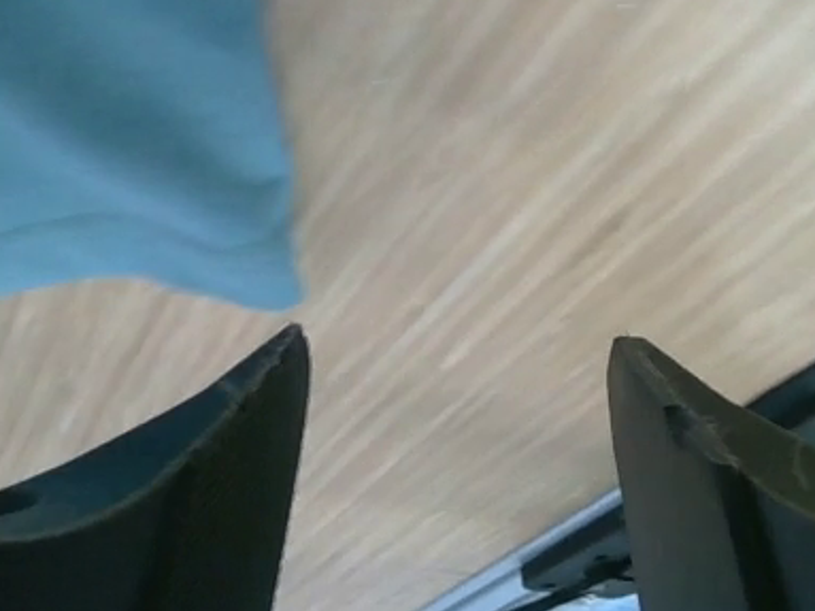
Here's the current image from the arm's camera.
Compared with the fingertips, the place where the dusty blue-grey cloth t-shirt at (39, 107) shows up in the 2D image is higher.
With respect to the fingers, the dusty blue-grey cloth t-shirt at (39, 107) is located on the left.
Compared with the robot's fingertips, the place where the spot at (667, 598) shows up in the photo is lower.
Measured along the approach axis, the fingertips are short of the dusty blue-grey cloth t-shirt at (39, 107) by 53 millimeters.
